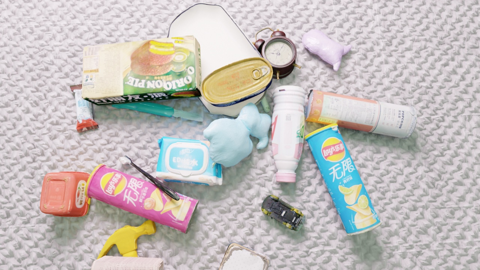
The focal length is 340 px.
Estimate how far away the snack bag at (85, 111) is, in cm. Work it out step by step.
Edge pixels: (76, 84), (87, 130)
Physical span parallel to the image plane ≈ 10.1 cm
Span in the image = √((87 - 76)² + (130 - 84)²) = 47 px
Depth = focal length × physical span / span in the image = 340 × 10.1 / 47 = 73.1 cm
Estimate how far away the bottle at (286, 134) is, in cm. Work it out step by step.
Edge pixels: (289, 85), (286, 182)
Physical span parallel to the image plane ≈ 20.2 cm
Span in the image = √((289 - 286)² + (182 - 85)²) = 97 px
Depth = focal length × physical span / span in the image = 340 × 20.2 / 97 = 70.8 cm
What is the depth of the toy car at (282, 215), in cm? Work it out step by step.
Edge pixels: (263, 200), (302, 224)
Physical span parallel to the image plane ≈ 9.3 cm
Span in the image = √((302 - 263)² + (224 - 200)²) = 46 px
Depth = focal length × physical span / span in the image = 340 × 9.3 / 46 = 68.7 cm
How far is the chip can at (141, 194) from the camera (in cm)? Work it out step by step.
Edge pixels: (88, 178), (192, 216)
Physical span parallel to the image plane ≈ 21.8 cm
Span in the image = √((192 - 88)² + (216 - 178)²) = 111 px
Depth = focal length × physical span / span in the image = 340 × 21.8 / 111 = 66.8 cm
